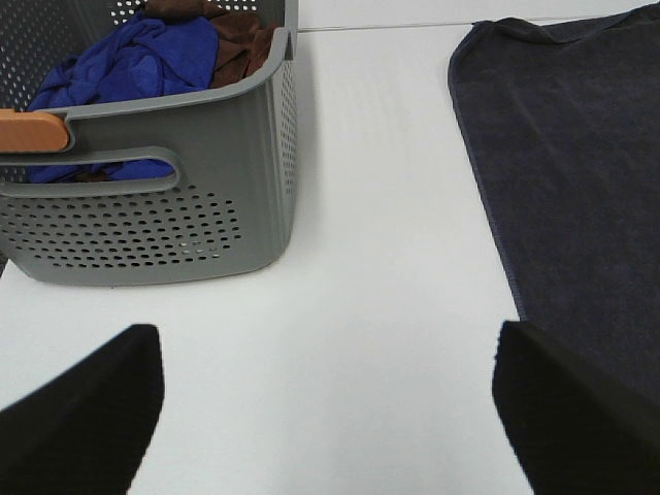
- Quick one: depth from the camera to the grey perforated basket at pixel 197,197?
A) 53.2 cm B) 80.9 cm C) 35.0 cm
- C
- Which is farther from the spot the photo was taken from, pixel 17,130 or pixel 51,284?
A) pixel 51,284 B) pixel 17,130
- A
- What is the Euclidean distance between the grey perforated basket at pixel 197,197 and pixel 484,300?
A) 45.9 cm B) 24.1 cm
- B
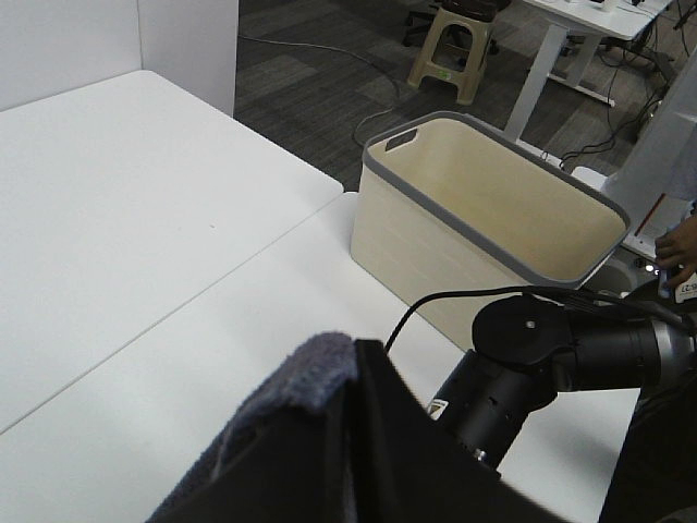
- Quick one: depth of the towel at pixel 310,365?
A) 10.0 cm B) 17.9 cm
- A
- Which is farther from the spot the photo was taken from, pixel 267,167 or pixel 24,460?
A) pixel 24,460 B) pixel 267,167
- B
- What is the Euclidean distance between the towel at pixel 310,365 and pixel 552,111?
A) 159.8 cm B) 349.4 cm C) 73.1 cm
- B
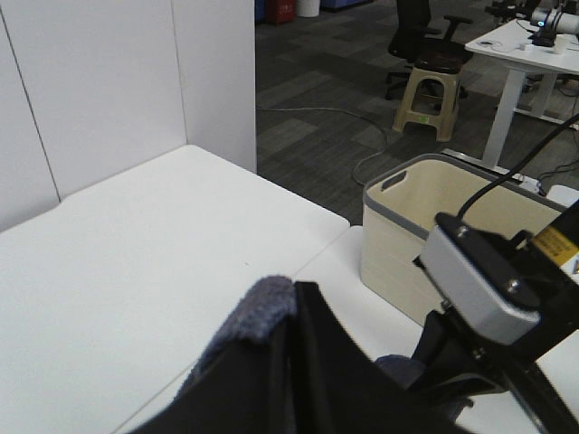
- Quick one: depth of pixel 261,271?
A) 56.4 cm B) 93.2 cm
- B
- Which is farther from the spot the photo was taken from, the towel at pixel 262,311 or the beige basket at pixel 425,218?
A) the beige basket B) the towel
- A
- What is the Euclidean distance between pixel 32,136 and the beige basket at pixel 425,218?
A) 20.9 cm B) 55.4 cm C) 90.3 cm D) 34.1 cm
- C
